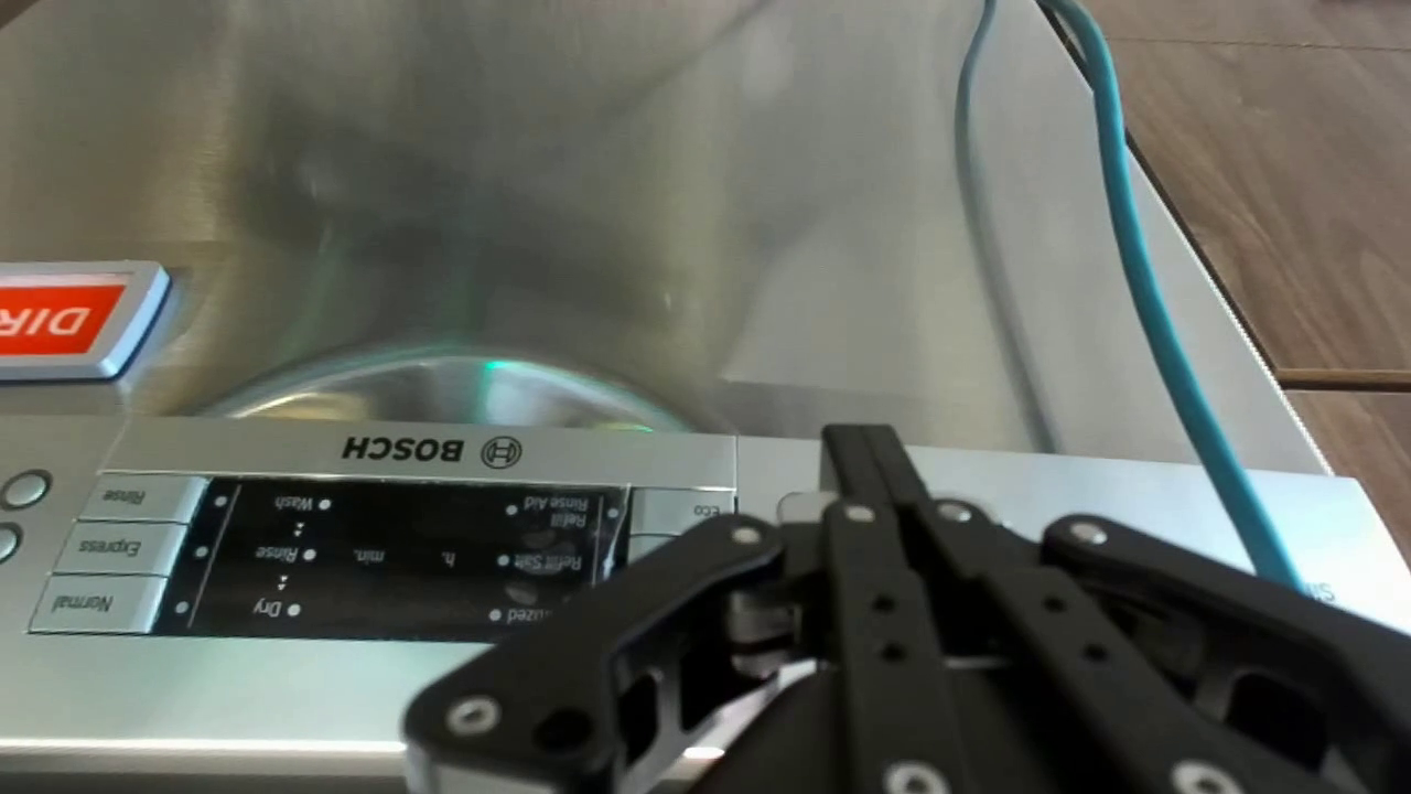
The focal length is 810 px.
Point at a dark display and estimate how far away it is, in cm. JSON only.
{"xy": [349, 560], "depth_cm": 21.9}
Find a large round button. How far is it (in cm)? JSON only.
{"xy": [27, 486], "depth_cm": 22.6}
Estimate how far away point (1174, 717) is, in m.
0.076
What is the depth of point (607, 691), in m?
0.091
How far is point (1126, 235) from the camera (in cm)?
26.6
